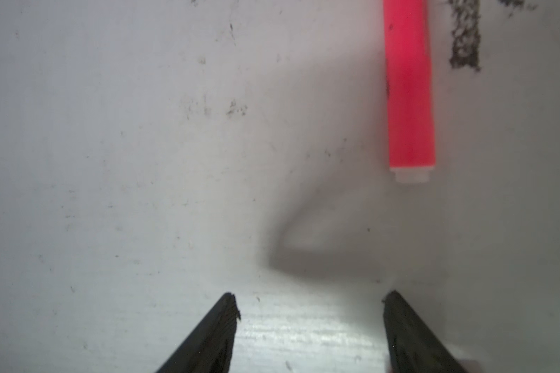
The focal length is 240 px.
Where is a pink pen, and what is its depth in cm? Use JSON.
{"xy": [408, 72], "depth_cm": 8.0}
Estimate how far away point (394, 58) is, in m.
0.082
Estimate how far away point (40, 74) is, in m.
0.148
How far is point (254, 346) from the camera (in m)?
0.116
